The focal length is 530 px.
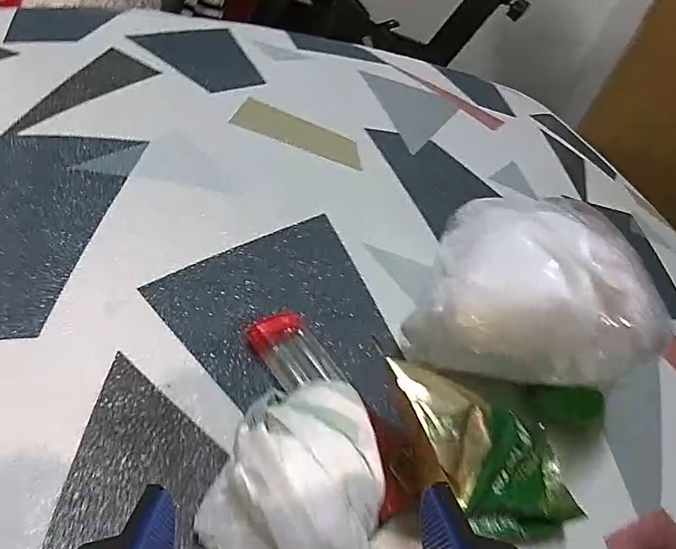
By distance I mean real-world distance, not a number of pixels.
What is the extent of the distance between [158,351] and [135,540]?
9.9cm

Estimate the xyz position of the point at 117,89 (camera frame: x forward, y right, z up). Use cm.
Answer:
(31.2, -13.9, 12.5)

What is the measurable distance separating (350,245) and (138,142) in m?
0.129

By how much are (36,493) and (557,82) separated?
134.9 centimetres

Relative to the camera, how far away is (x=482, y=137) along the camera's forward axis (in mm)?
459

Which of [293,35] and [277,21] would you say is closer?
[293,35]

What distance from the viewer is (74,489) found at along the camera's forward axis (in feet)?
0.433

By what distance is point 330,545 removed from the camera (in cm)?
11.3

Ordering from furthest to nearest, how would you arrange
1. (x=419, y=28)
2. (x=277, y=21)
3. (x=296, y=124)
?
(x=419, y=28), (x=277, y=21), (x=296, y=124)

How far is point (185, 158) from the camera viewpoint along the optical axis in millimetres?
275

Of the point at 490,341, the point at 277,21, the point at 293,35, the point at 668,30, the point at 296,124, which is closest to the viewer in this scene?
the point at 490,341

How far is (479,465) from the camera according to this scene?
6.37 inches

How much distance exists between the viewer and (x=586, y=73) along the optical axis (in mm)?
1143

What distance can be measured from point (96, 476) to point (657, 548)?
0.238m

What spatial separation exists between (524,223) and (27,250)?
7.93 inches

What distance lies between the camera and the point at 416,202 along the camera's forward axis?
322mm

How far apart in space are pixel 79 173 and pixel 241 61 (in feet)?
0.710

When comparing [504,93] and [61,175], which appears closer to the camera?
[61,175]

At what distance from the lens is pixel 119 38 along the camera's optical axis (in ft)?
1.253

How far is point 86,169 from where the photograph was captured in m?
0.241

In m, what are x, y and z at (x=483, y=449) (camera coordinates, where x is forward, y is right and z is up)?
(0.163, 0.049, -0.056)

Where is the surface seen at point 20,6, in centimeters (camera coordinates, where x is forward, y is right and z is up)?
(51.9, -37.9, 35.4)
